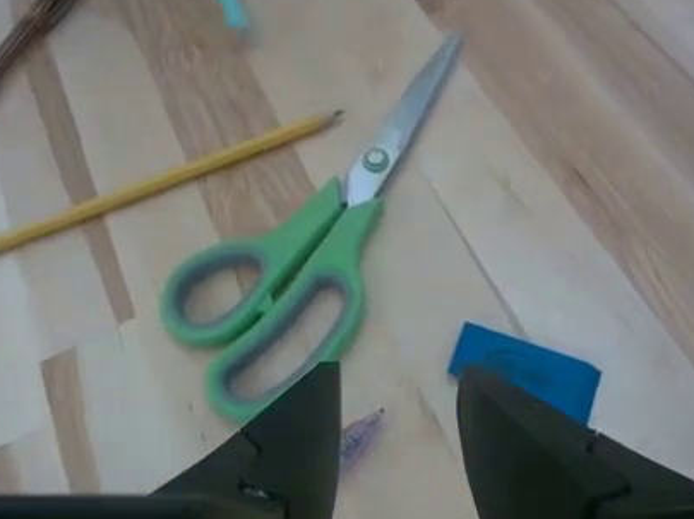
Cropping steadily from the left border, which object starts losing pixels first: the blue eraser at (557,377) or the green-handled scissors?
Answer: the green-handled scissors
Would the green-handled scissors have to shift right in the image to move horizontally toward the blue eraser?
Answer: yes
